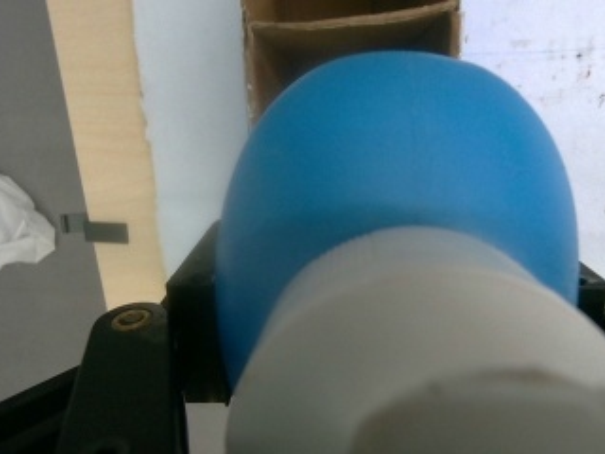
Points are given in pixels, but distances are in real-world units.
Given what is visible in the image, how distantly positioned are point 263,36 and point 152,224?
26.3cm

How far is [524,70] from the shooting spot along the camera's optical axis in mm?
330

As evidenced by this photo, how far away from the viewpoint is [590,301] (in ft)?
0.30

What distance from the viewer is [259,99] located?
204 mm

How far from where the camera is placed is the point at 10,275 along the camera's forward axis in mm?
1176

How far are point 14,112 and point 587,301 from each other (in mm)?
1283

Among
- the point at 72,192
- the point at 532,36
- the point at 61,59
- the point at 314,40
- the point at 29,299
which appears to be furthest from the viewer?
the point at 29,299

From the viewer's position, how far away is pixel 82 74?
1.250 ft

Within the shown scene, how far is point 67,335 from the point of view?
1.21 meters

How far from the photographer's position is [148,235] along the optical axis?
0.41 m

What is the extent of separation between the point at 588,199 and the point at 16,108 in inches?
48.34

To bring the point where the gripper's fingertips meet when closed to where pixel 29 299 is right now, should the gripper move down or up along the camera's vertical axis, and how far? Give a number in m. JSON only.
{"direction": "down", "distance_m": 0.196}

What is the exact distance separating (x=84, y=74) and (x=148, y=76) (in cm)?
6.3

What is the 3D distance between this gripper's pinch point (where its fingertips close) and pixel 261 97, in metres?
0.12

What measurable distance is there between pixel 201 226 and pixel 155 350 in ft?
1.07

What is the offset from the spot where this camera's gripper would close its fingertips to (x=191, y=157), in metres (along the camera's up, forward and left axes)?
(0.071, 0.270, 0.117)

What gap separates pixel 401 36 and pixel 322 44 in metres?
0.04

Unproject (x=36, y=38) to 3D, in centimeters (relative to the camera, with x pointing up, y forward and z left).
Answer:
(44.8, 101.0, 63.0)

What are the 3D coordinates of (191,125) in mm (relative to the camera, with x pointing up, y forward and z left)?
(91, 375, 99)

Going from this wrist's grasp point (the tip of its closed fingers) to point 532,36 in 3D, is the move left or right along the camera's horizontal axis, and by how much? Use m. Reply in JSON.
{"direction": "right", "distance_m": 0.171}

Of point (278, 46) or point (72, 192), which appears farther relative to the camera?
point (72, 192)

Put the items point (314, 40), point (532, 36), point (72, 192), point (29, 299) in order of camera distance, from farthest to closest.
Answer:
1. point (29, 299)
2. point (72, 192)
3. point (532, 36)
4. point (314, 40)

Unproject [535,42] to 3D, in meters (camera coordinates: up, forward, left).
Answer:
(0.151, 0.323, -0.192)

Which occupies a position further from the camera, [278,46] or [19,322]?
[19,322]

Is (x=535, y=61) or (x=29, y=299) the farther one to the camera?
(x=29, y=299)

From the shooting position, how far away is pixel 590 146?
13.37 inches

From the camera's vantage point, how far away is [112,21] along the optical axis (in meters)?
0.36
